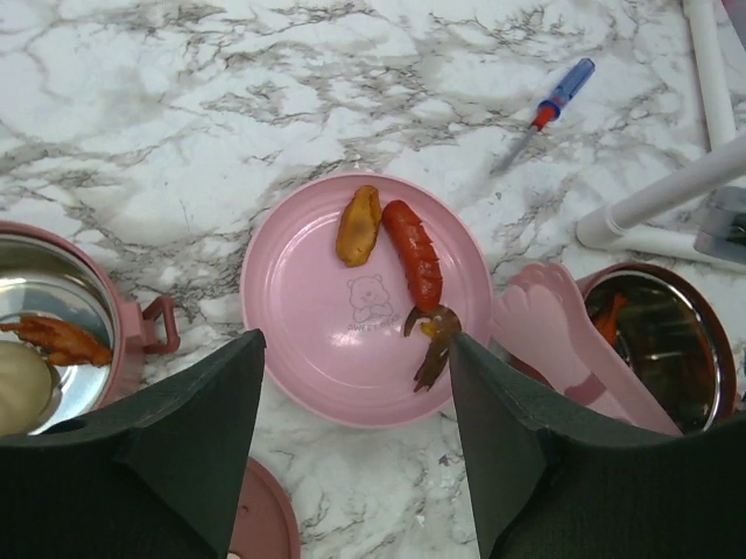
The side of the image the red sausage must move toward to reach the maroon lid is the left.
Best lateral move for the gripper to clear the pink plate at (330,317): right.
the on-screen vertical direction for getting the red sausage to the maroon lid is down
